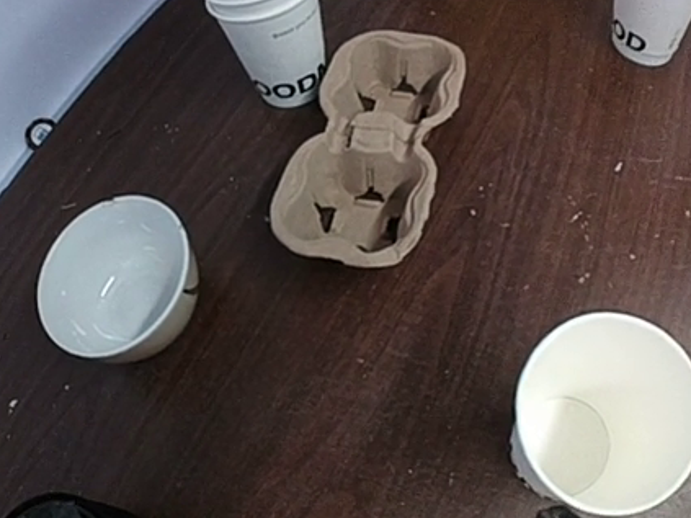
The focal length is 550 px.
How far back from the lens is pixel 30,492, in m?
The camera is 0.332 meters from pixel 30,492.
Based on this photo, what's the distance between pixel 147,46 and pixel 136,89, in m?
Looks like 0.068 meters.
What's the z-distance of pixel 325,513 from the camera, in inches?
Close to 12.1 inches.
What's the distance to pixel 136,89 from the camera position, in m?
Pixel 136,89 sits about 0.510 meters away.
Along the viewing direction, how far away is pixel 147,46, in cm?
54.2 centimeters from the camera.
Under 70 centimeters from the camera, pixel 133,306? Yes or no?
Yes
